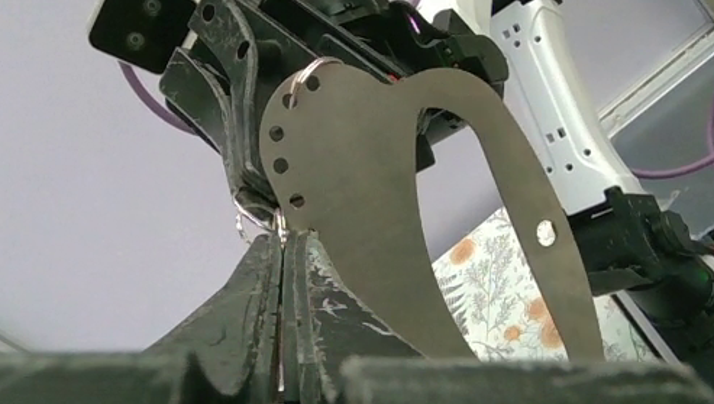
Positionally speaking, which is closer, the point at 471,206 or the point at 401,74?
the point at 401,74

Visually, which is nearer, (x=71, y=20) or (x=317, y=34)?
(x=317, y=34)

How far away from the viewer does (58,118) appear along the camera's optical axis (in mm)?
751

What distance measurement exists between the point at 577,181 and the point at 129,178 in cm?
55.9

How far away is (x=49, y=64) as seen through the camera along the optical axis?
2.349 feet

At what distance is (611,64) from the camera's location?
796 millimetres

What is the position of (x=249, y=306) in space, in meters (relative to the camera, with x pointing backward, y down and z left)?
(-0.096, 0.016, 0.017)

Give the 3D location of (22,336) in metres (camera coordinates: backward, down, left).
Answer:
(-0.917, 0.207, 0.512)

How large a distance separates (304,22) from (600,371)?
0.237 m

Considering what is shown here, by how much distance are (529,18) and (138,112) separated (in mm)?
479

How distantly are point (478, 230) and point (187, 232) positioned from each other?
1.317 feet

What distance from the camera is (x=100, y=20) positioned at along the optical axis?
0.864 ft

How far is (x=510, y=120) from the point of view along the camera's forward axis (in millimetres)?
191

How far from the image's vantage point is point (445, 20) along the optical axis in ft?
1.264

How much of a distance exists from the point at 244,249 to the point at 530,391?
868 millimetres

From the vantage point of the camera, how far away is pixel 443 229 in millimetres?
893

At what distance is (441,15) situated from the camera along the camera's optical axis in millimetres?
396

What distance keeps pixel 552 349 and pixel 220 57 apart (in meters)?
0.537

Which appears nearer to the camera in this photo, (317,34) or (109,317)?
(317,34)

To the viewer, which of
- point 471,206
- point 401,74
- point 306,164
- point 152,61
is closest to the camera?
point 306,164

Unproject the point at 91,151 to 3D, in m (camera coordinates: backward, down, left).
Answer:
(-0.780, -0.066, 0.345)

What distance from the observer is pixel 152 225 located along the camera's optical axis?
84.5cm

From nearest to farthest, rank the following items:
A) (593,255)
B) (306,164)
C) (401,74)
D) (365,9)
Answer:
(306,164), (401,74), (365,9), (593,255)
